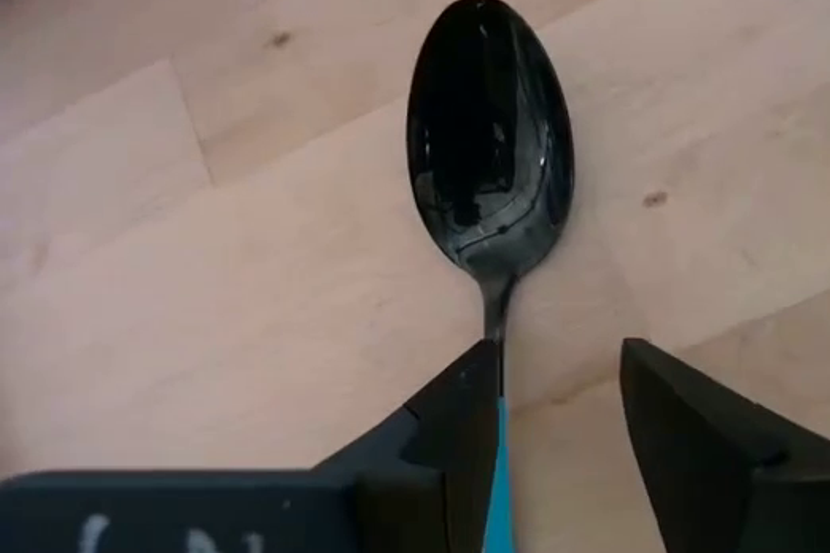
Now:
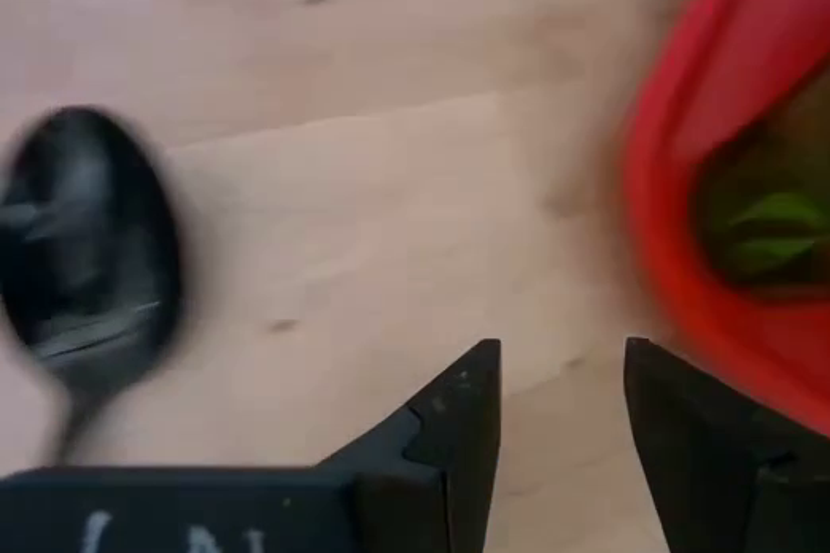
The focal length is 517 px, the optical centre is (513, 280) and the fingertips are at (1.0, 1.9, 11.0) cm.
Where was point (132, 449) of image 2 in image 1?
[546, 326]
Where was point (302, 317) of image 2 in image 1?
[672, 189]
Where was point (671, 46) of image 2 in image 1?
out of view
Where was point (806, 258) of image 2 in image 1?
out of view
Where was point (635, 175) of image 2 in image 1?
out of view
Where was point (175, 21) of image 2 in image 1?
out of view
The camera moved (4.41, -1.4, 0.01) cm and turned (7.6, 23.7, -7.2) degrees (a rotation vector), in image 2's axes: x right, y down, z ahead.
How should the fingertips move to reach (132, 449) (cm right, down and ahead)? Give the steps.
Match in image 1: (546, 326)
Lens distortion: small
With the camera's turn undone = (546, 326) rotated by (-7.6, -23.7, 7.2) degrees = (311, 392)
Shift in x = 311 − 132 = 179 px
Pixels from centre = 311 − 513 = -202 px
Depth = (focal length × move right − pixels from centre × move ahead) ÷ shift = (517 × 4.41 − (-202) × 0.01) ÷ 179 = (2279.97 − (-2.02)) ÷ 179 = 2281.99 ÷ 179 = 12.7 cm
Right of the camera = (x − centre x) × depth ÷ focal length = (132 − 513) × 12.7 ÷ 517 = -9.4 cm
Down from the camera = (y − centre y) × depth ÷ focal length = (449 − 280) × 12.7 ÷ 517 = 4.2 cm
Offset = (right, down, depth) − fingertips = (-9.4, 4.2, 12.7) − (1.0, 1.9, 11.0) = (-10.4, 2.3, 1.7) cm
Is that point where the fingertips would close? no
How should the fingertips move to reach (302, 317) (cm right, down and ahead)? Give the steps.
Match in image 1: (672, 189)
Lens distortion: small
With the camera's turn undone = (672, 189) rotated by (-7.6, -23.7, 7.2) degrees = (458, 268)
Shift in x = 458 − 302 = 156 px
Pixels from centre = 458 − 513 = -55 px
Depth = (focal length × move right − pixels from centre × move ahead) ÷ shift = (517 × 4.41 − (-55) × 0.01) ÷ 156 = (2279.97 − (-0.55)) ÷ 156 = 2280.52 ÷ 156 = 14.6 cm
Right of the camera = (x − centre x) × depth ÷ focal length = (302 − 513) × 14.6 ÷ 517 = -6.0 cm
Down from the camera = (y − centre y) × depth ÷ focal length = (317 − 280) × 14.6 ÷ 517 = 1.0 cm
Offset = (right, down, depth) − fingertips = (-6.0, 1.0, 14.6) − (1.0, 1.9, 11.0) = (-7.0, -0.9, 3.6) cm
Is that point where the fingertips would close? no
